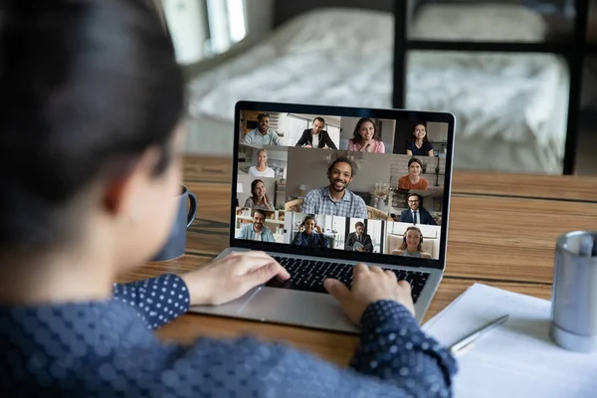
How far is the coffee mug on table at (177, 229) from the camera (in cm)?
120.1
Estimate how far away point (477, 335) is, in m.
0.914
